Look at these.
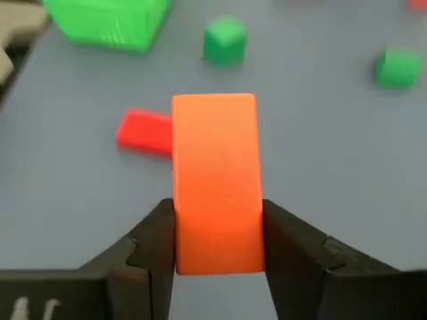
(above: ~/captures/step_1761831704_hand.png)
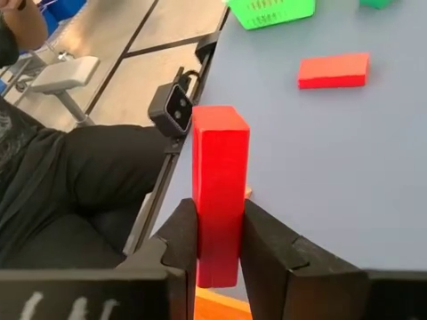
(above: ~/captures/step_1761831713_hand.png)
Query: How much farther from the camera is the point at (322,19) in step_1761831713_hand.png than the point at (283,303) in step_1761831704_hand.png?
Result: 26.6 cm.
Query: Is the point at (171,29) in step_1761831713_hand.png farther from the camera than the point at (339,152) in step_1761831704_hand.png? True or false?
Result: True.
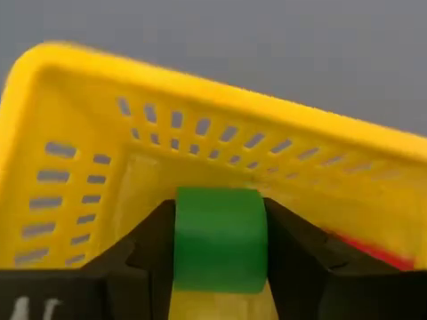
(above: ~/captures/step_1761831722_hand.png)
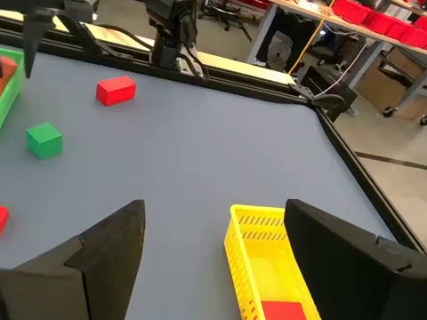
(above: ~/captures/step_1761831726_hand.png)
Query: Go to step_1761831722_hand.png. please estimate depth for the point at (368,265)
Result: 6.2 cm.
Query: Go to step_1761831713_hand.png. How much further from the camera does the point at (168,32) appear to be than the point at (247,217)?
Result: 215.6 cm.
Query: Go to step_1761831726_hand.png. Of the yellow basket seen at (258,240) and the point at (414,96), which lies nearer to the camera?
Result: The yellow basket seen at (258,240).
